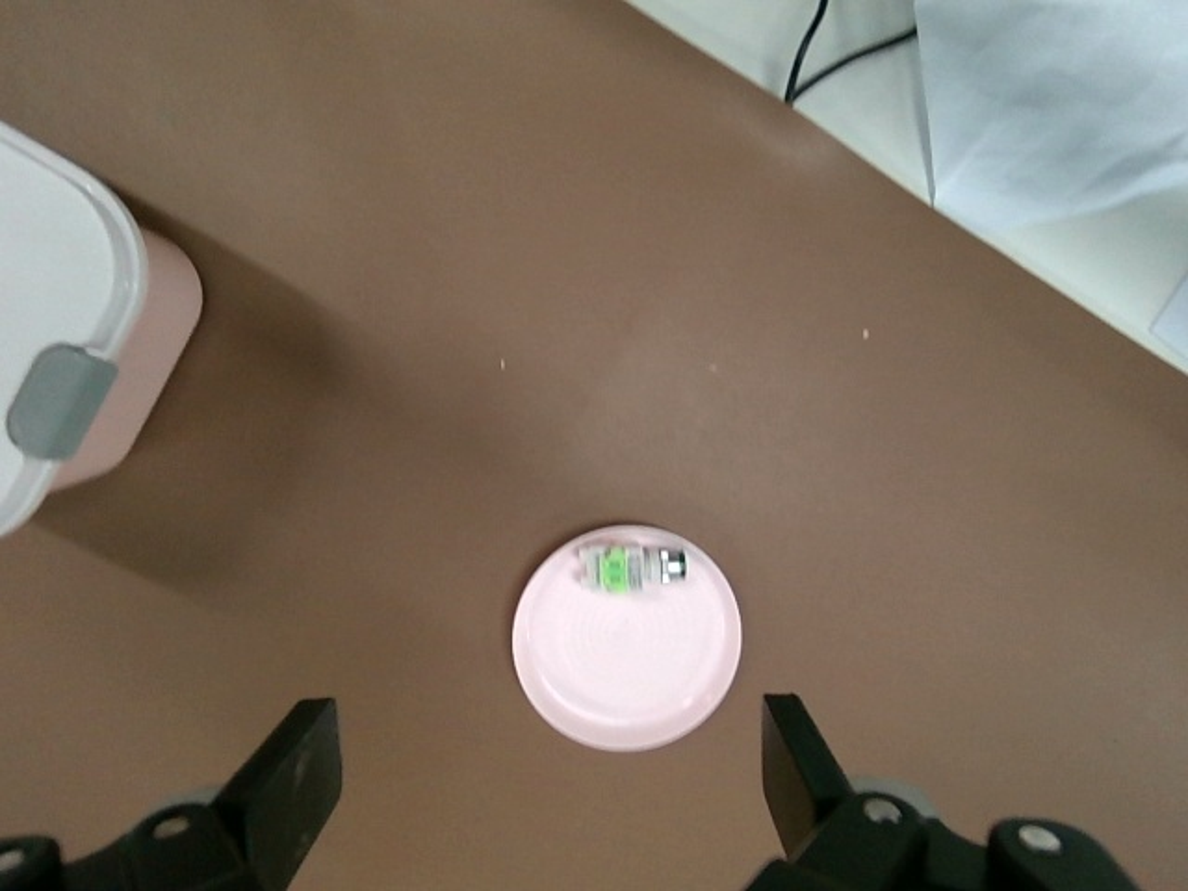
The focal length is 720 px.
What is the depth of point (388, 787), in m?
0.59
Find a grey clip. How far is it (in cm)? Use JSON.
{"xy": [58, 400], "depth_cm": 39.6}
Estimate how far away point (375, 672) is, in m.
0.58
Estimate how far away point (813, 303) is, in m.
0.58
